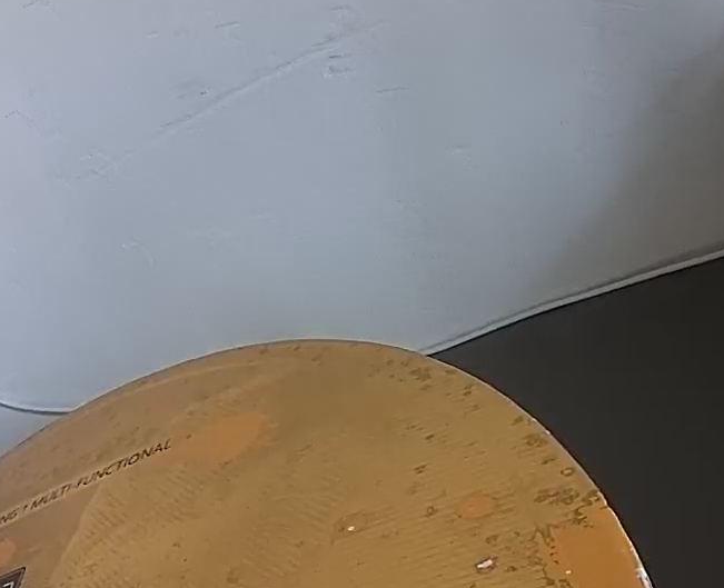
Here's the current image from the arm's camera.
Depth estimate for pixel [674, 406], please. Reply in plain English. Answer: Pixel [674, 406] sits about 347 mm away.
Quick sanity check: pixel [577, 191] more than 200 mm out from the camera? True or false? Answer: true
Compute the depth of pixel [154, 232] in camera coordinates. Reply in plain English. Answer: I'd say 463 mm.
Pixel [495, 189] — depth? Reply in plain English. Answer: Roughly 439 mm from the viewpoint.
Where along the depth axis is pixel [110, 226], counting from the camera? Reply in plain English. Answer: Maybe 462 mm.
